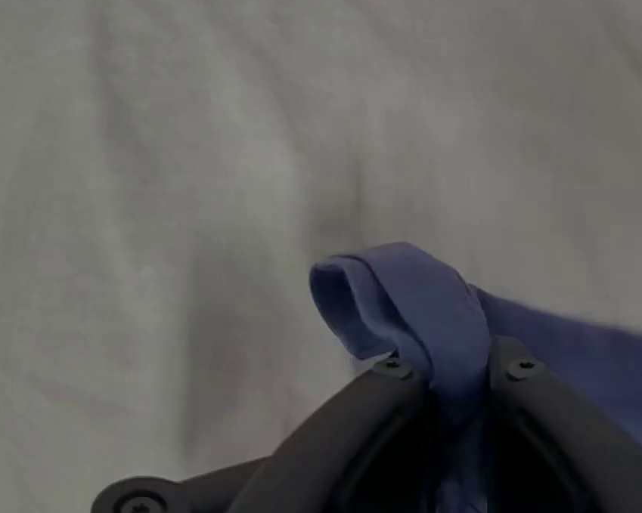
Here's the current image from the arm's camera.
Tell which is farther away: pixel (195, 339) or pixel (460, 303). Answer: pixel (195, 339)
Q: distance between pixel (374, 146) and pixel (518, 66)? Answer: 3.2 in
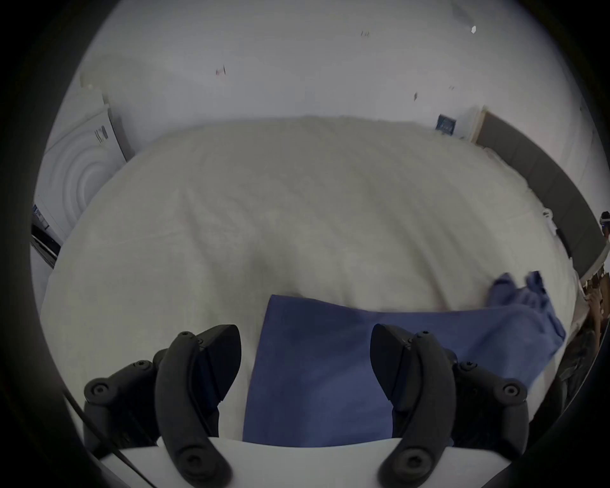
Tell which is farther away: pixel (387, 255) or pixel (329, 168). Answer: pixel (329, 168)
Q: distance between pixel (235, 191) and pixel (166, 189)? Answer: 6.6 in
